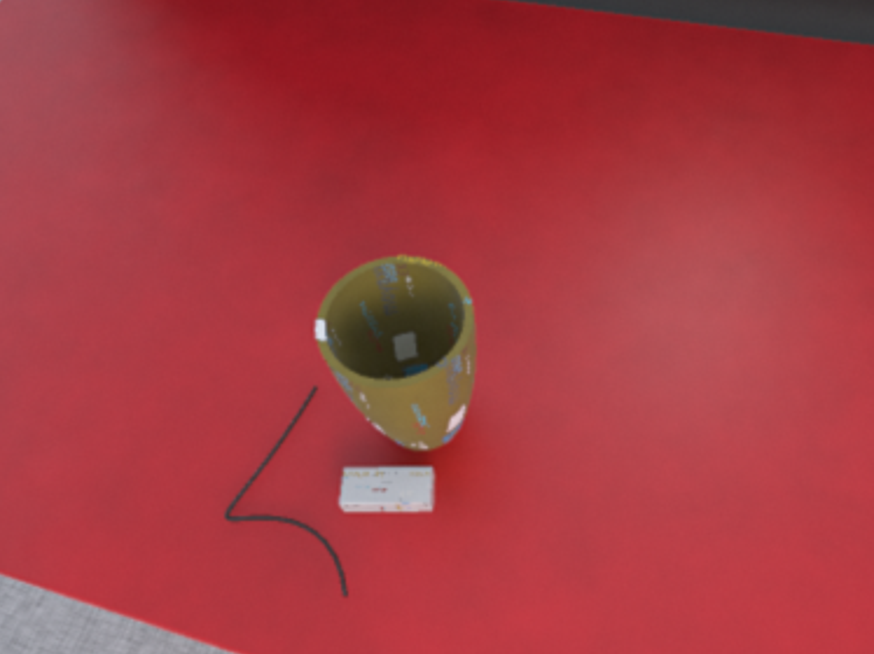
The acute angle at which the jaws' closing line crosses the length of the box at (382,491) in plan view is 1°.
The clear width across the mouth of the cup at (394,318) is 0.080 m.
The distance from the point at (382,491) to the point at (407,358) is 0.094 m.
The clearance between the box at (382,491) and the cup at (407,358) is 0.014 m.
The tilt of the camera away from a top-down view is 35°.
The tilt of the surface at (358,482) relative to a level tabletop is 0°.
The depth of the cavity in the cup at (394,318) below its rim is 0.116 m.
